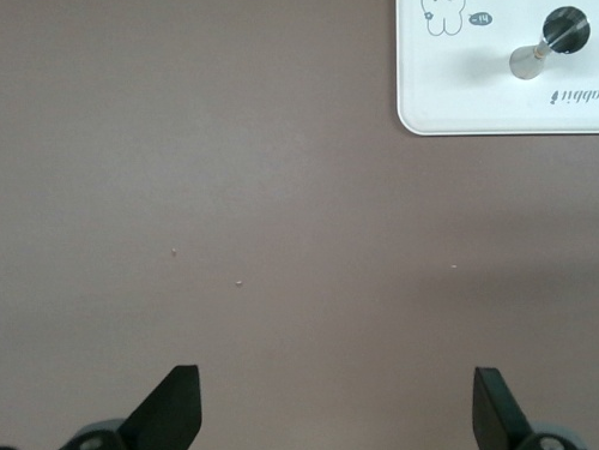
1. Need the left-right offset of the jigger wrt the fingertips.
Seen from the wrist camera, the jigger is offset from the fingertips by 8.1 in to the right.
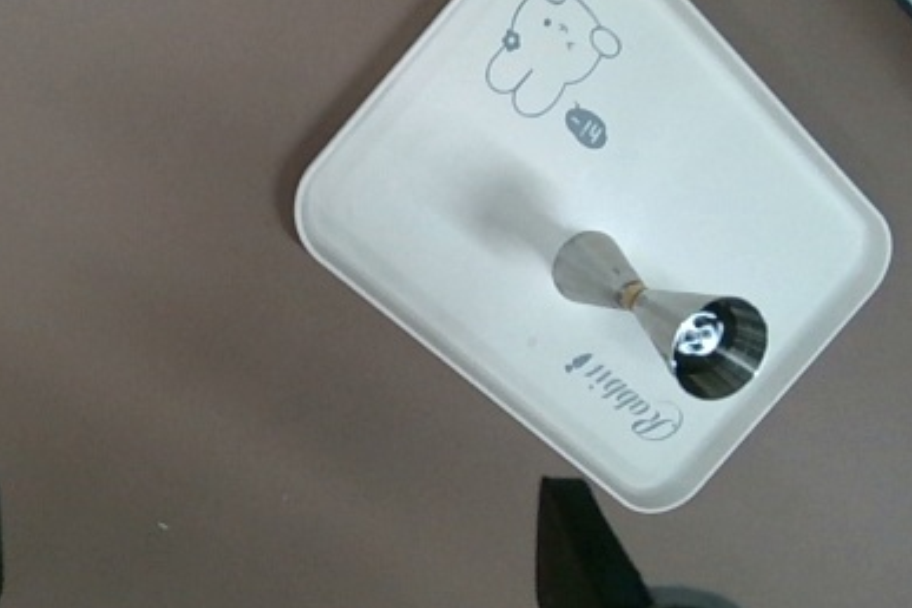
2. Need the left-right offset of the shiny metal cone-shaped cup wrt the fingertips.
Seen from the wrist camera, the shiny metal cone-shaped cup is offset from the fingertips by 6.7 in to the right.
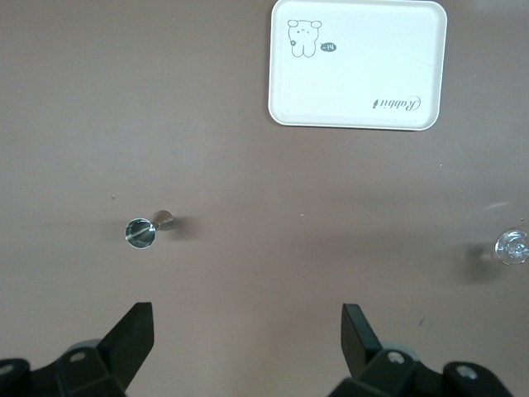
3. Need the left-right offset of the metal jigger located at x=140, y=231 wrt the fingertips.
Seen from the wrist camera, the metal jigger located at x=140, y=231 is offset from the fingertips by 7.3 in to the left.
